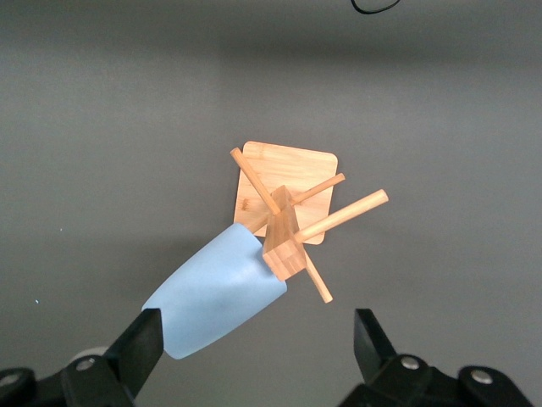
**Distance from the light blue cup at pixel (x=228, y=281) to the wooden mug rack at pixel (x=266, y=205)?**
Straight line: 0.33 metres.

